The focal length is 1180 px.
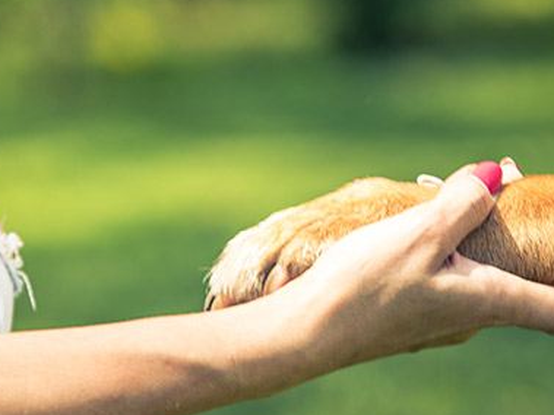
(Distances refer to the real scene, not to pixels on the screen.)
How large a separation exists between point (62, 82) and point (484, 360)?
8746mm

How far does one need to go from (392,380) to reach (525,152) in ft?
12.8

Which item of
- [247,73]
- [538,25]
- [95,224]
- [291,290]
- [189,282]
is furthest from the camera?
[538,25]

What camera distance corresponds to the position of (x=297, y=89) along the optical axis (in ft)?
38.6

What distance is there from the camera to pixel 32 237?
686 cm

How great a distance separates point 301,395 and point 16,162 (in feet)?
16.9

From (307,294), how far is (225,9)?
659 inches

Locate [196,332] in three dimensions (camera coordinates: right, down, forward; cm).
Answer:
(-10, 16, 151)

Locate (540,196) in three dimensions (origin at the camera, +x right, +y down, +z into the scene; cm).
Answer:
(42, -2, 184)

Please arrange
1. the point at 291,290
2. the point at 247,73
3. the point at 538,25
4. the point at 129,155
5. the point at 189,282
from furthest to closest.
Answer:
the point at 538,25 → the point at 247,73 → the point at 129,155 → the point at 189,282 → the point at 291,290

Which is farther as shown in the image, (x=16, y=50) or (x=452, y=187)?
(x=16, y=50)

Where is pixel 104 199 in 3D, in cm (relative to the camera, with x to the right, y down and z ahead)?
(-112, -5, 778)

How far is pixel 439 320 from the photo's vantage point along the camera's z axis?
1676mm

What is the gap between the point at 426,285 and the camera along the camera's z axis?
163cm

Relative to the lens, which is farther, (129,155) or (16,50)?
(16,50)

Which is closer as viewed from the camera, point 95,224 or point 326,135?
point 95,224

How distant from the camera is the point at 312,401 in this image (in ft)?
13.7

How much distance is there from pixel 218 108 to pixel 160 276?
552 cm

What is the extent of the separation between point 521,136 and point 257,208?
2596mm

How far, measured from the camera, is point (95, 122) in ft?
35.1

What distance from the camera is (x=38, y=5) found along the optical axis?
1337 cm

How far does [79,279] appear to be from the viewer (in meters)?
5.80

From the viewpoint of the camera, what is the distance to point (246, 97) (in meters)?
11.6
